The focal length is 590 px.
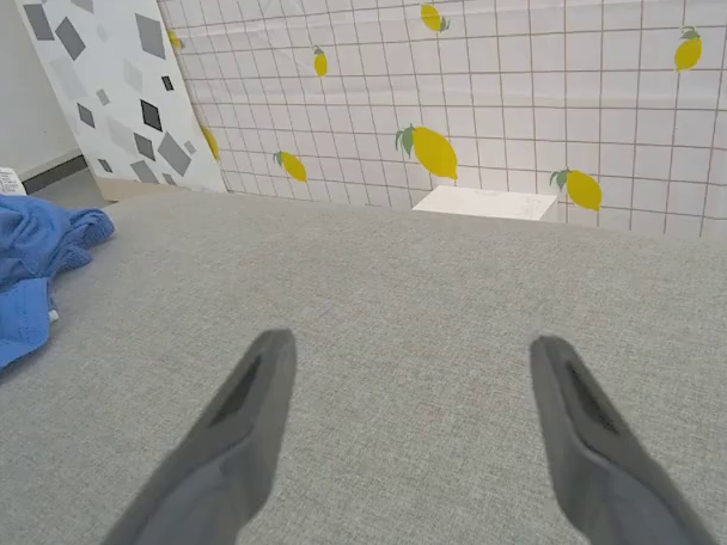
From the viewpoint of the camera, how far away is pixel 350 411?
0.275 metres

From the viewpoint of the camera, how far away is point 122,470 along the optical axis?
276 mm

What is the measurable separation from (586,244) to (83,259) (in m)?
0.386

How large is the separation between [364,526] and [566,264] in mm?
208

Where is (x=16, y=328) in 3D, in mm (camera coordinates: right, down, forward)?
(-219, 35, 382)

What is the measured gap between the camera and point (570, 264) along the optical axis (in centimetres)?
35.4

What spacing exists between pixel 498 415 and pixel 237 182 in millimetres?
1185

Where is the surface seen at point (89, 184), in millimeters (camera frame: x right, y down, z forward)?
(-861, -276, 1918)

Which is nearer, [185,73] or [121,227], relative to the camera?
[121,227]

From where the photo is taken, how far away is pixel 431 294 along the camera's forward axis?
1.140ft

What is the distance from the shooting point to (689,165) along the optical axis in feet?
2.562

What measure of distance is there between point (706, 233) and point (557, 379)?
85.1 cm

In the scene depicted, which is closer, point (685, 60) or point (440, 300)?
point (440, 300)

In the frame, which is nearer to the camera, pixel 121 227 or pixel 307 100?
pixel 121 227

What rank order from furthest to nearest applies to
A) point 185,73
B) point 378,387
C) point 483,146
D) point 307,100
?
point 185,73, point 307,100, point 483,146, point 378,387

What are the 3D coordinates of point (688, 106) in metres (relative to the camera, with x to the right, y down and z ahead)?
(0.419, -0.213, 0.746)

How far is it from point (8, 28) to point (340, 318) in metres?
1.984

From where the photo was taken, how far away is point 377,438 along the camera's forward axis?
257 mm

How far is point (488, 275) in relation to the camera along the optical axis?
0.358 m

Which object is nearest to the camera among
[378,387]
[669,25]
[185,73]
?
[378,387]

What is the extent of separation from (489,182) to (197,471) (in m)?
0.940

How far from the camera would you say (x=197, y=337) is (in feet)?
1.165

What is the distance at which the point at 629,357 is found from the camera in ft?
0.883
